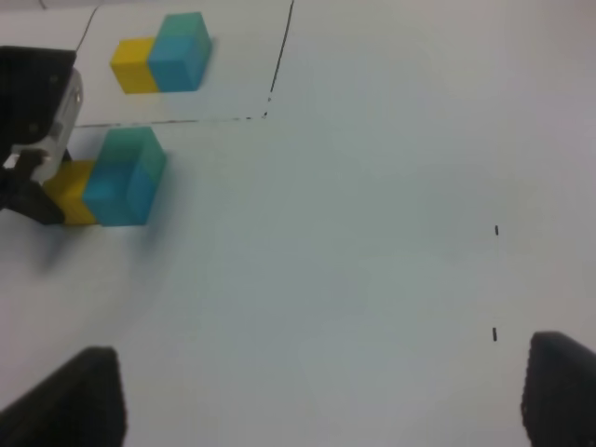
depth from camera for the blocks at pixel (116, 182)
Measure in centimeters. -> 47.1
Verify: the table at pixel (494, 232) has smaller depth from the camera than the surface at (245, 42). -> Yes.
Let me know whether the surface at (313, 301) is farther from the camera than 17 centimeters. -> Yes.
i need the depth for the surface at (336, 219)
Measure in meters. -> 0.464
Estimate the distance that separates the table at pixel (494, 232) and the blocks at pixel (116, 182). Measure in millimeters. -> 304
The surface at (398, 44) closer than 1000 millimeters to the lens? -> Yes.
